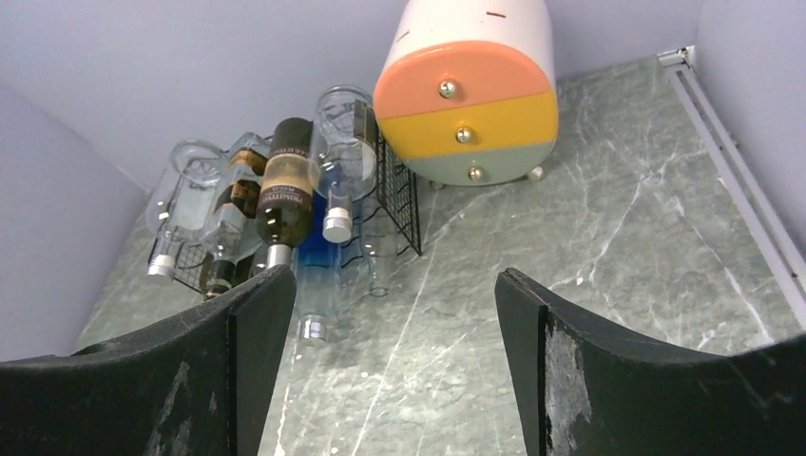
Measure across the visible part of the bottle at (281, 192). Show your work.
True size ≈ 6.6 cm
Edges: (260, 192), (312, 194)
Apparent size = sqrt((312 - 260)^2 + (194 - 192)^2) = 52 px
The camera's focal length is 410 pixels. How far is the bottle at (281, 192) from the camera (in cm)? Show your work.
Depth = focal length * true size / apparent size = 410 * 6.6 / 52 = 52.0 cm
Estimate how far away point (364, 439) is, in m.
0.498
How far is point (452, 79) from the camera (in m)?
0.470
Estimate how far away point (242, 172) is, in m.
0.594
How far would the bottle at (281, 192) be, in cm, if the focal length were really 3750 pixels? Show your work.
Depth = focal length * true size / apparent size = 3750 * 6.6 / 52 = 476.0 cm
